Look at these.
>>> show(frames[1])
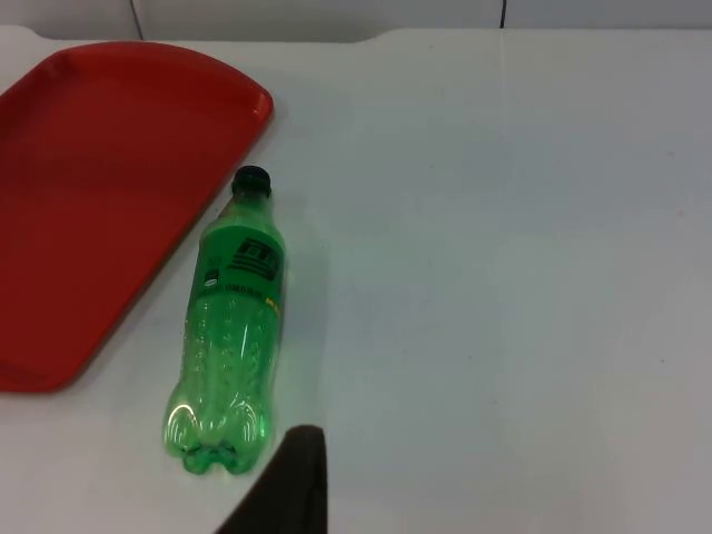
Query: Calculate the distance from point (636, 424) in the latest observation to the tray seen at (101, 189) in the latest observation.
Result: 45.4cm
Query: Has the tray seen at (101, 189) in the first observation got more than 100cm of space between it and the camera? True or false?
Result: false
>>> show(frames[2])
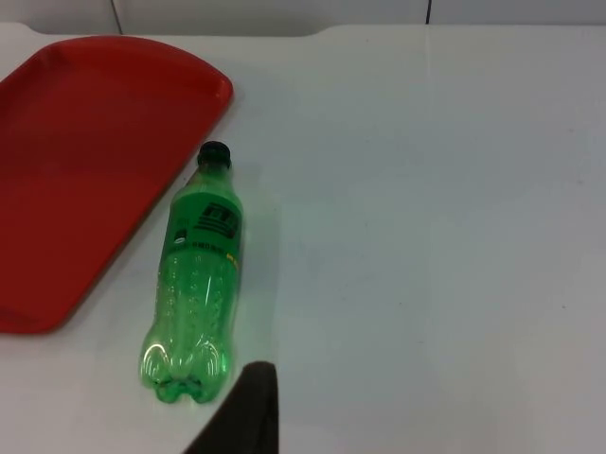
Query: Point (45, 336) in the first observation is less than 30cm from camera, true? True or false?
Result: false
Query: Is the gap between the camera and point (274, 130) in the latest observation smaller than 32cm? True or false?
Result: false
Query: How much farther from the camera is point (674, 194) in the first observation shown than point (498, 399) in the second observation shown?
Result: 14.7cm
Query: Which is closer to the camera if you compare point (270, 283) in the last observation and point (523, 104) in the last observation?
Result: point (270, 283) in the last observation
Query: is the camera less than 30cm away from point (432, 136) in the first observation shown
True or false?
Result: false
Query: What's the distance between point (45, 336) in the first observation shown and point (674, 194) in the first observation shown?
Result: 49.5cm
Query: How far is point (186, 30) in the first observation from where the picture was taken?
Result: 75.5cm
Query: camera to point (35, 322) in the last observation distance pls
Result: 46.0cm
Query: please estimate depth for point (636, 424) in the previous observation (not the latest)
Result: 42.5cm
